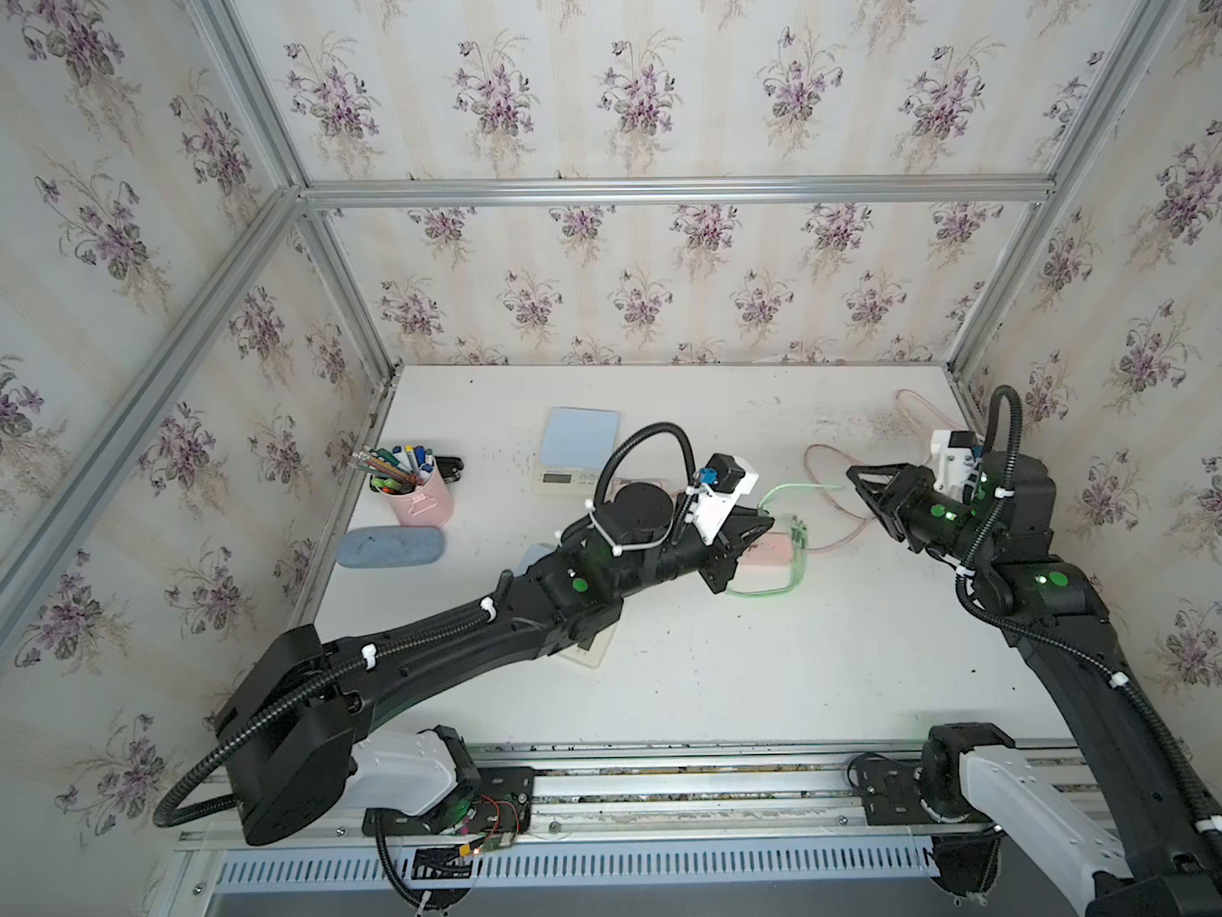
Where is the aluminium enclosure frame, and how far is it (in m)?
(1047, 192), 0.960 m
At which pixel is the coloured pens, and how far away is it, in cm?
(398, 468), 94.0 cm
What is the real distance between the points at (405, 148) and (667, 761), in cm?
95.3
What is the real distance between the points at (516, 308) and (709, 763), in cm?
83.1
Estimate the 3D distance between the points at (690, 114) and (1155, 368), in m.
0.742
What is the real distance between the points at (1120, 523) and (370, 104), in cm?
124.0
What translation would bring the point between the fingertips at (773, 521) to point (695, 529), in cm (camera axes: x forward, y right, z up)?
-6.2, -9.4, 0.1
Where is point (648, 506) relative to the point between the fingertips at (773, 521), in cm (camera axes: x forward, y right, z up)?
-13.7, -14.1, 3.6
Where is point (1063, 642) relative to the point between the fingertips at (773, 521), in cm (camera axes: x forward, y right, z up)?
-20.3, 19.8, -6.7
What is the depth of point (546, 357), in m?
1.234
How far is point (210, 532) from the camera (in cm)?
79.0
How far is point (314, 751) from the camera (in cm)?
38.5
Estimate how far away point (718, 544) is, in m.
0.617
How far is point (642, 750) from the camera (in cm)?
80.1
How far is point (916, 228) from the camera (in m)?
1.050
